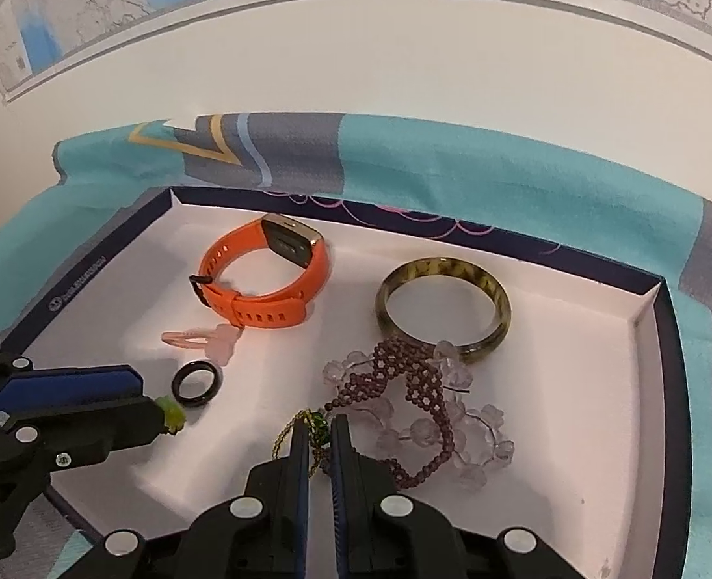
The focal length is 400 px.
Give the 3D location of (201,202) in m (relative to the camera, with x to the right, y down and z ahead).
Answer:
(-0.099, -0.059, 0.243)

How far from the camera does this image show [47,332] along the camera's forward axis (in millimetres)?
170

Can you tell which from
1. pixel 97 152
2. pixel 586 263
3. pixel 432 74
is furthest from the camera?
pixel 97 152

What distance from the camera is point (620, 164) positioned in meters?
0.20

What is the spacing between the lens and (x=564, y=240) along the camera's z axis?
23.4cm

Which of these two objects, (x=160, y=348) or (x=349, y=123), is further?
(x=349, y=123)

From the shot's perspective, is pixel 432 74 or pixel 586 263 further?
pixel 432 74

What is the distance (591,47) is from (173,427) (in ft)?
0.94

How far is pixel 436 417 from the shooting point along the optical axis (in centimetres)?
12.3

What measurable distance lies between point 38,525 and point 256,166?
29.6 cm

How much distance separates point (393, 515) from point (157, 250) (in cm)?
22.3

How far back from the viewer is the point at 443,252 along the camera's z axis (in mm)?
194

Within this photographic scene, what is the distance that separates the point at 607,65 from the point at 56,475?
1.178 ft

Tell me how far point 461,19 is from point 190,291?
229 mm

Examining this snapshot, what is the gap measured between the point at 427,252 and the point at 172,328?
0.13m

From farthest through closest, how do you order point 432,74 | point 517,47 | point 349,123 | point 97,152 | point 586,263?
point 97,152 > point 349,123 > point 432,74 > point 517,47 > point 586,263

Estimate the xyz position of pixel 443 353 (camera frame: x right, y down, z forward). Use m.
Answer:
(0.031, 0.022, 0.139)

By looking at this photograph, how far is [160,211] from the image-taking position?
24.1 cm

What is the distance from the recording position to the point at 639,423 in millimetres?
129

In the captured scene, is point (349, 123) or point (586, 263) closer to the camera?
point (586, 263)

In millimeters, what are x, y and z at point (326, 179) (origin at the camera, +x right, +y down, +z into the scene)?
(-21, -83, 293)

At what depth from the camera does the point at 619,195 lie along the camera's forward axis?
0.669ft

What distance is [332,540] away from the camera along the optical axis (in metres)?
0.11
